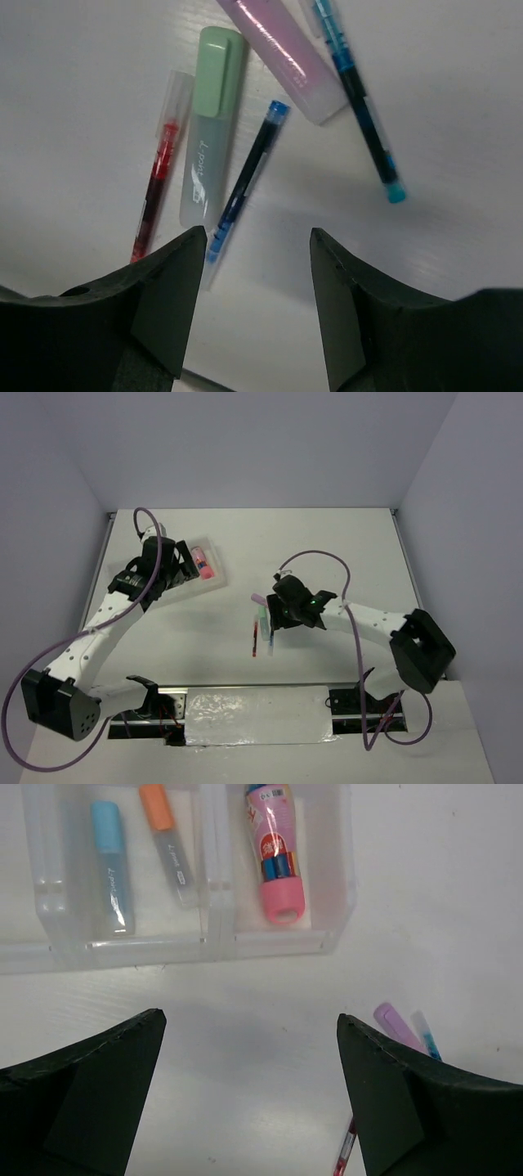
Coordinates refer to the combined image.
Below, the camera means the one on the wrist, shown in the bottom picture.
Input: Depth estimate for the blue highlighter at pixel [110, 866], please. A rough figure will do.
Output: 11 in.
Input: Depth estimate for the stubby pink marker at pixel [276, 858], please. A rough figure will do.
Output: 12 in.
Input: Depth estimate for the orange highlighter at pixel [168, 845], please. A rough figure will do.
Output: 12 in.
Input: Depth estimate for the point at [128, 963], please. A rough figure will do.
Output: 11 in.
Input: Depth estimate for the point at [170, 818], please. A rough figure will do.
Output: 12 in.
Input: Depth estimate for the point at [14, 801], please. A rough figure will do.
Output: 11 in.
